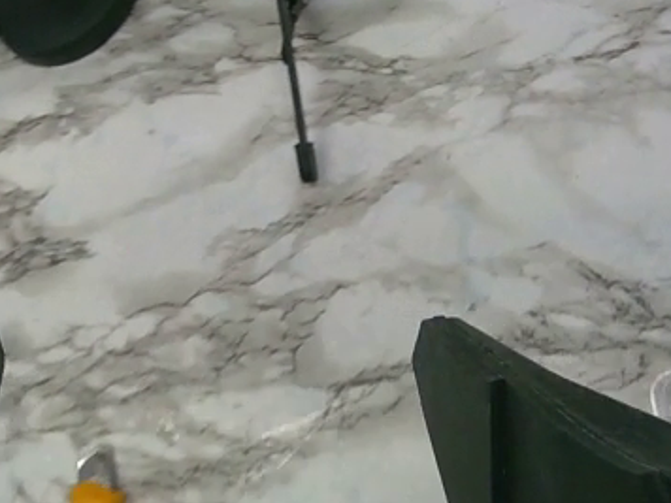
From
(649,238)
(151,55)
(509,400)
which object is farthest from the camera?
(151,55)

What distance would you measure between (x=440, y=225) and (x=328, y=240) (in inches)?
2.23

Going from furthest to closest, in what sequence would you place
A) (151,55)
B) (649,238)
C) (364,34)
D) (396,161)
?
(151,55)
(364,34)
(396,161)
(649,238)

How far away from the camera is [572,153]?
375 mm

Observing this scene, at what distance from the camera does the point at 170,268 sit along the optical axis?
1.325ft

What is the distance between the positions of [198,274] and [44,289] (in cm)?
9.9

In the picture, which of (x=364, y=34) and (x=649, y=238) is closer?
(x=649, y=238)

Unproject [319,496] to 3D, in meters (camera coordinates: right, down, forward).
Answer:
(-0.008, 0.115, 0.350)

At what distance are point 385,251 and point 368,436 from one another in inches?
3.58

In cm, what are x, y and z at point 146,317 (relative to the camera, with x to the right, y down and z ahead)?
(-10.4, 3.6, 39.8)

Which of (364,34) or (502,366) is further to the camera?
(364,34)

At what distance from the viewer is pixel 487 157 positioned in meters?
0.383

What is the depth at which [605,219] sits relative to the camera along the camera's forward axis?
36.2 cm

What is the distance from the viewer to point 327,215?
0.393 metres

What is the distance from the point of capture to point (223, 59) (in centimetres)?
43.9

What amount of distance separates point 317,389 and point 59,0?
0.996 ft

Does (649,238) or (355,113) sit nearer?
(649,238)

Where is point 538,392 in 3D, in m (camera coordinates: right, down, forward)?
(0.027, 0.019, 0.103)

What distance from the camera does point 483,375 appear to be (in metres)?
0.115

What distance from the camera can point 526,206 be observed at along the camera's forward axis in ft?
1.219

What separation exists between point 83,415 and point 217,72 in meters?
0.212

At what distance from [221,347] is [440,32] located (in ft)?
0.679

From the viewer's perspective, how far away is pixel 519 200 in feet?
1.224
